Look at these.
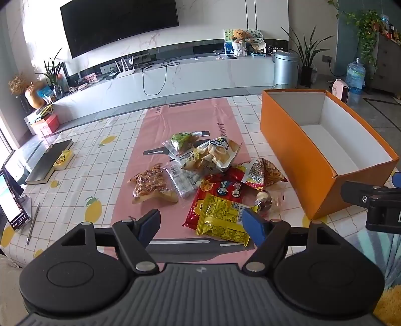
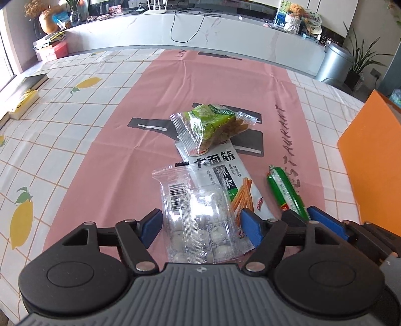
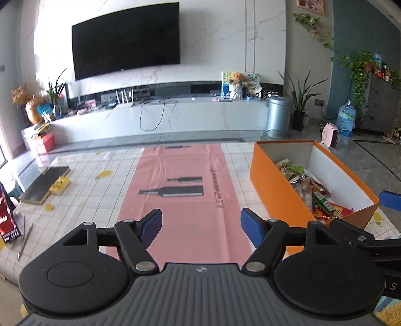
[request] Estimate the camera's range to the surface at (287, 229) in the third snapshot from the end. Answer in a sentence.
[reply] Judging by eye, the surface at (287, 229) in the third snapshot from the end is 3.3 in from the camera.
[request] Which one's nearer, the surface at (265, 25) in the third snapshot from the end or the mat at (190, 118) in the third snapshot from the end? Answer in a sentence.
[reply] Looking at the surface at (265, 25) in the third snapshot from the end and the mat at (190, 118) in the third snapshot from the end, what sits nearer the lens is the mat at (190, 118) in the third snapshot from the end.
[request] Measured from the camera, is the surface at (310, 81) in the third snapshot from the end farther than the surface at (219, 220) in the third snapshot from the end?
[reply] Yes
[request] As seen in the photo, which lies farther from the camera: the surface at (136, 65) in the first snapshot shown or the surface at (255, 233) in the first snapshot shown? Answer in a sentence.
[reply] Seen from the camera, of the surface at (136, 65) in the first snapshot shown and the surface at (255, 233) in the first snapshot shown the further one is the surface at (136, 65) in the first snapshot shown.
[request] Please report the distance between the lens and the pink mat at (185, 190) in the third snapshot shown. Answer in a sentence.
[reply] From the lens, the pink mat at (185, 190) in the third snapshot shown is about 19.3 in away.
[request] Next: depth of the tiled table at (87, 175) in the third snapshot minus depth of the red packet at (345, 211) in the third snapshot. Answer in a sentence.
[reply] With the red packet at (345, 211) in the third snapshot set to zero depth, the tiled table at (87, 175) in the third snapshot sits at 8.3 in.
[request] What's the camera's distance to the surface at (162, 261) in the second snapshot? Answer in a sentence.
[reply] Along the camera's viewing axis, the surface at (162, 261) in the second snapshot is 5.5 in out.
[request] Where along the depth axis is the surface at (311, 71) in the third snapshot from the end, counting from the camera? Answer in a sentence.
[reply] Along the camera's viewing axis, the surface at (311, 71) in the third snapshot from the end is 63.9 in out.
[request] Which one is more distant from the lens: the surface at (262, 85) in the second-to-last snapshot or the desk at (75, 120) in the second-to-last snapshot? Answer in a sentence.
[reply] Checking the surface at (262, 85) in the second-to-last snapshot against the desk at (75, 120) in the second-to-last snapshot, the farther from the camera turns out to be the surface at (262, 85) in the second-to-last snapshot.
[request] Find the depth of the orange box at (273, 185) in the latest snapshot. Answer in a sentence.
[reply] The orange box at (273, 185) in the latest snapshot is at a depth of 15.1 in.
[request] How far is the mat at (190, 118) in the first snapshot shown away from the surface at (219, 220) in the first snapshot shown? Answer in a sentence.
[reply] Measured point to point, the mat at (190, 118) in the first snapshot shown and the surface at (219, 220) in the first snapshot shown are 14.9 in apart.
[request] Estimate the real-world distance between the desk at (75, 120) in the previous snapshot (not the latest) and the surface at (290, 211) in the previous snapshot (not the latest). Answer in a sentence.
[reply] A straight line from the desk at (75, 120) in the previous snapshot (not the latest) to the surface at (290, 211) in the previous snapshot (not the latest) would be 11.8 in long.
